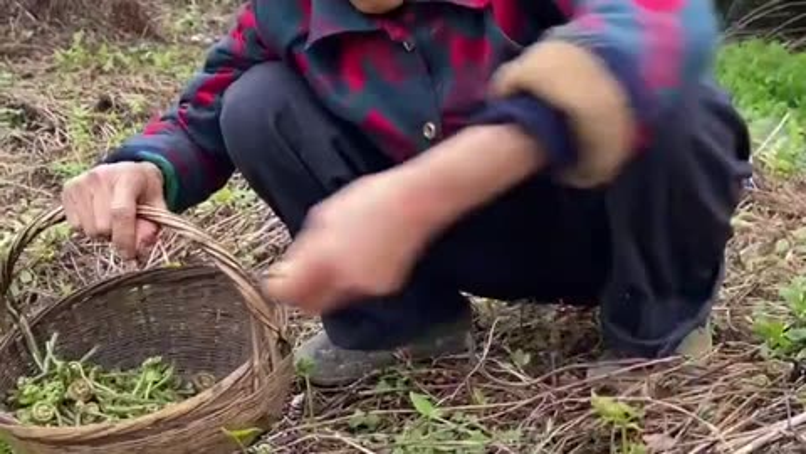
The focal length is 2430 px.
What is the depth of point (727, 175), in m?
2.622
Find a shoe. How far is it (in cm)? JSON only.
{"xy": [370, 362], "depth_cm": 288.2}
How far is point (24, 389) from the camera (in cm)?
275.7
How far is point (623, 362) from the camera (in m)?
2.743
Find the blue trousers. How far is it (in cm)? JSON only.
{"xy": [524, 224], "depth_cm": 275.6}
